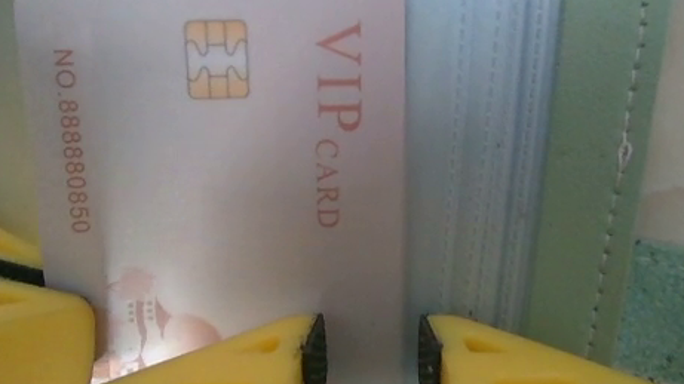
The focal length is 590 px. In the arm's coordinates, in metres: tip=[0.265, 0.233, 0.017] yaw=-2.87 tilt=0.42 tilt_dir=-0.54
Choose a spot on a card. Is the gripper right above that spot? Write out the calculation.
Card: at (217, 123)
Going straight down, the gripper lands at: (375, 342)
Gap right in the image ~ -0.021 m
Gap up in the image ~ 0.036 m
Image right, in the arm's axes = (cos(yaw), sin(yaw)) = (cos(-2.87), sin(-2.87)) = (-0.963, -0.268)
Image up, in the arm's axes = (-sin(yaw), cos(yaw)) = (0.268, -0.963)
Move = gap right * image right + gap up * image up = -0.021 * (-0.963, -0.268) + 0.036 * (0.268, -0.963) = (0.030, -0.029) m
Target = tip + move = (0.265, 0.233) + (0.030, -0.029) = (0.295, 0.204) m
Distance to move = sqrt(0.030**2 + (-0.029)**2) = 0.042 m
Lined up (within 0.02 m)? 0.042 >= 0.02, so no
